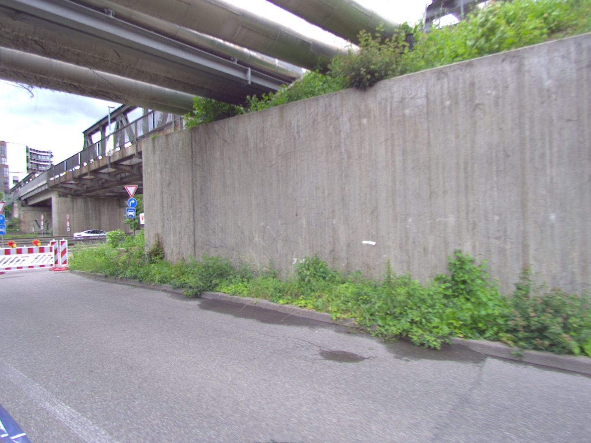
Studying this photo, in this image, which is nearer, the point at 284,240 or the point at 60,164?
the point at 284,240

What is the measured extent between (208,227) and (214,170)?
1494mm

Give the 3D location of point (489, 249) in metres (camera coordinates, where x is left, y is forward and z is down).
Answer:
(-2.83, 5.51, 0.39)

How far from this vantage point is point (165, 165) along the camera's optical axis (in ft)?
36.2

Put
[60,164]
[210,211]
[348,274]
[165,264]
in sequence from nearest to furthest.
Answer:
[348,274], [210,211], [165,264], [60,164]

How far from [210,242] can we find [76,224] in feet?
130

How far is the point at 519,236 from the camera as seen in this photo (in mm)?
5312

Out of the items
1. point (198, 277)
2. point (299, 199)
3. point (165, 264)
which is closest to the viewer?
point (299, 199)

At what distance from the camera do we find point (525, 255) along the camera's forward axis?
525cm

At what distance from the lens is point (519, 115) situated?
17.1 feet

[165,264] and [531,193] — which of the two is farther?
[165,264]

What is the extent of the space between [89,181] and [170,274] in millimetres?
29928

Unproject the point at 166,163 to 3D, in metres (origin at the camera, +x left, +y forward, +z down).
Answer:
(3.90, 10.99, -1.70)

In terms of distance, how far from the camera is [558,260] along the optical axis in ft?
16.5

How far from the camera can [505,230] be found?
539 cm

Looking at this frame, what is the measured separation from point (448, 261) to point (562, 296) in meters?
1.45

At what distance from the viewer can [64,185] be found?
40.9 m

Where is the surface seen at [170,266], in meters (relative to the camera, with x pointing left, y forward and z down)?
(3.45, 9.96, 1.19)

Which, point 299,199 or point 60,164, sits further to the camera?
point 60,164

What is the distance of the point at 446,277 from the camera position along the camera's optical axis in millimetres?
5850

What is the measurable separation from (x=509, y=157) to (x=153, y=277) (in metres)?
7.88

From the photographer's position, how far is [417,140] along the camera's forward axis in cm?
611

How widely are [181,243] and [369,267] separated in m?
6.06
